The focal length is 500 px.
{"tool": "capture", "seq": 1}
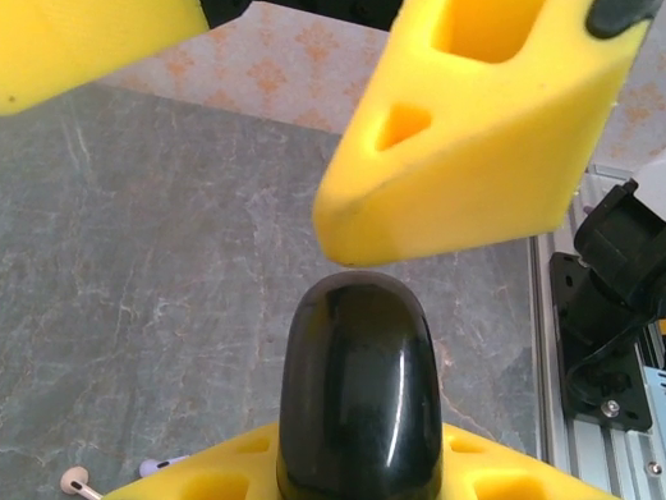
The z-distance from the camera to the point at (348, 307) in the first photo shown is 6.6 cm.
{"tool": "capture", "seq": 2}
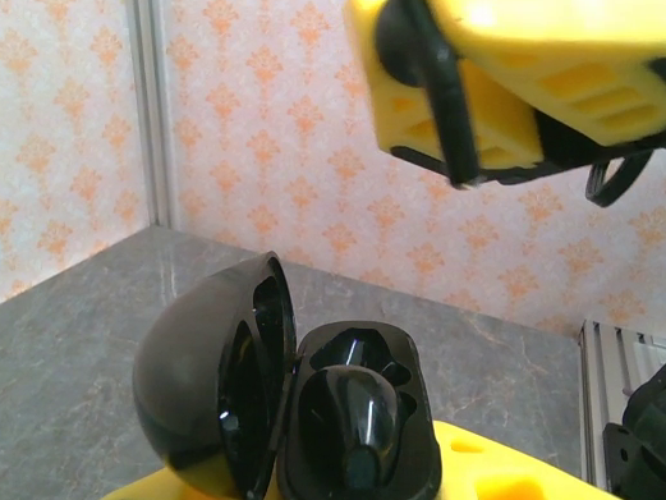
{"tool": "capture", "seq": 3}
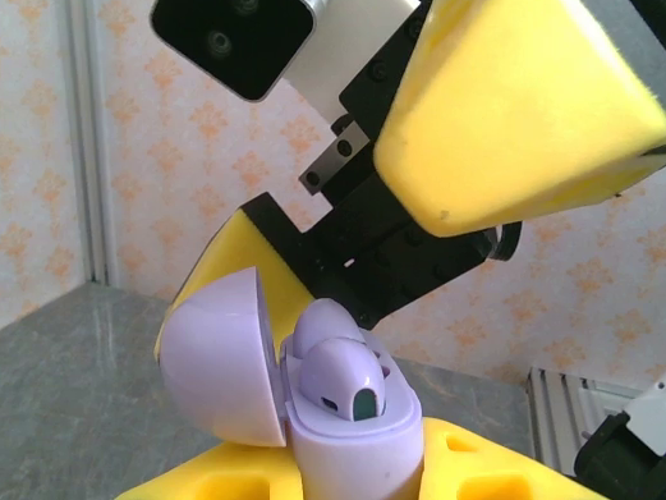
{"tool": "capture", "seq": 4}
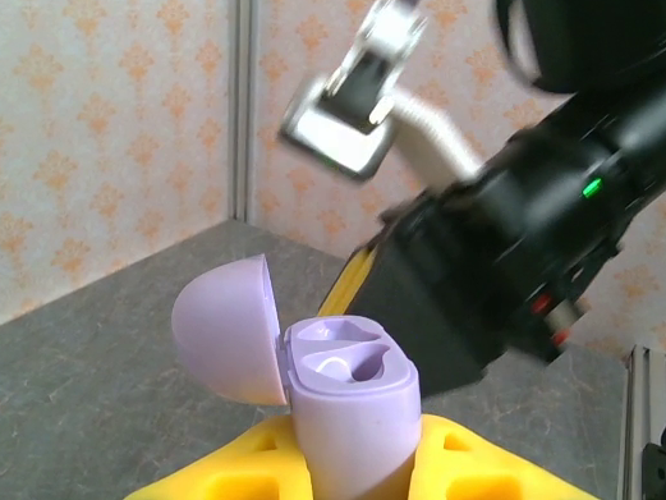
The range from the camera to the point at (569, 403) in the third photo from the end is 55.2 cm.
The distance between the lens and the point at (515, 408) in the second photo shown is 54.0 cm.
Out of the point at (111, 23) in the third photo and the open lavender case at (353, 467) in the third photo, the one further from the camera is the point at (111, 23) in the third photo.
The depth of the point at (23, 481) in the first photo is 33.3 cm.
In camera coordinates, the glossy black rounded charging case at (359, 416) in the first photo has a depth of 5.7 cm.
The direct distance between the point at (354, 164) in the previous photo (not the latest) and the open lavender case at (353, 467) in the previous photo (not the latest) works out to 12.5 cm.
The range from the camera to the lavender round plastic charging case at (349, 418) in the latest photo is 7.0 cm.
